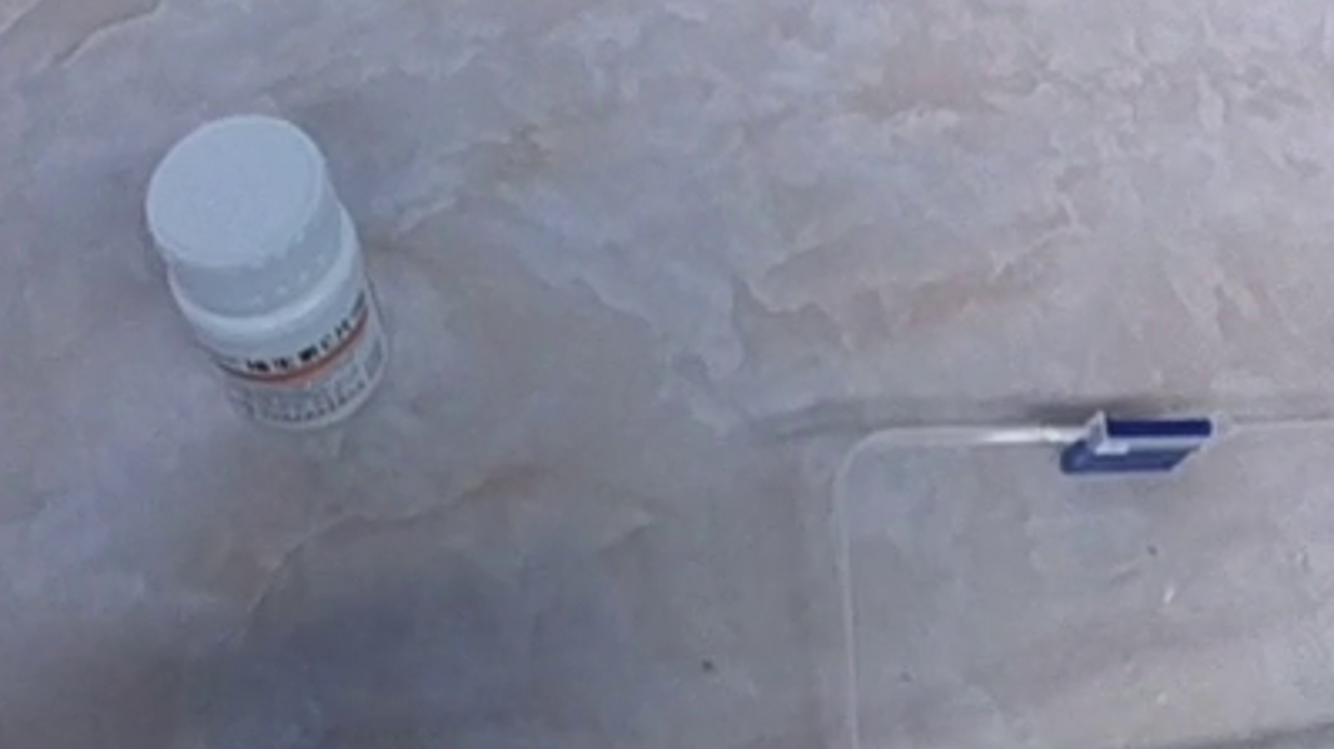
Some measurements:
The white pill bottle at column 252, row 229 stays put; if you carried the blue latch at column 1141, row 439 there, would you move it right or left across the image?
left
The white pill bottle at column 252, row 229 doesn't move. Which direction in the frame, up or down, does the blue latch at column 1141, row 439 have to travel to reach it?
up
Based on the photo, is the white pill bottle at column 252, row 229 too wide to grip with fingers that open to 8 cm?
No.
